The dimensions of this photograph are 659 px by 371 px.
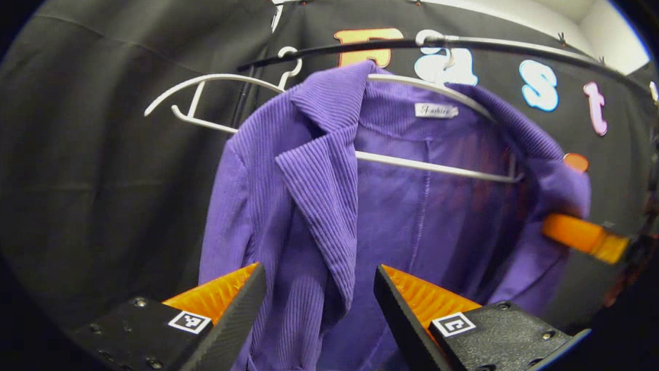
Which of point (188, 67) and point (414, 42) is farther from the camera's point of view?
point (188, 67)

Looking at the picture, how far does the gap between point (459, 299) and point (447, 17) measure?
1112 mm

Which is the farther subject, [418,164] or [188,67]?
[188,67]

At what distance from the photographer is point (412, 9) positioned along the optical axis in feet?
2.173

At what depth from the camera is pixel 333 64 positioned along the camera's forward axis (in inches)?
29.11

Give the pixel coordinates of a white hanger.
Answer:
(434, 168)

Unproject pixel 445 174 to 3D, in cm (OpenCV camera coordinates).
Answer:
(11.5, -1.0, 21.0)

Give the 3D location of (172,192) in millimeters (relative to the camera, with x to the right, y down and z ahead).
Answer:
(-449, 36, 559)

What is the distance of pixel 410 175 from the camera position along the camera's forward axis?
214 mm

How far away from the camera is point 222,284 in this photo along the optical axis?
0.366 feet

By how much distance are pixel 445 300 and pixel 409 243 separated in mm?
122

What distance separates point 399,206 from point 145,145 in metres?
0.586

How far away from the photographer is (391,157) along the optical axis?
20.6cm

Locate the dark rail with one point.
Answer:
(514,46)

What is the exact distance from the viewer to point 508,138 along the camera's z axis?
0.167m

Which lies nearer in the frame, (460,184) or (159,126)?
(460,184)

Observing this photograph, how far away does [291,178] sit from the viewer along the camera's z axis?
166mm

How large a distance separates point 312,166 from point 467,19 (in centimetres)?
112.2

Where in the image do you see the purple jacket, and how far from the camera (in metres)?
[325, 188], 0.176 metres

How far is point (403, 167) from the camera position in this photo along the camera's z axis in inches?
8.42
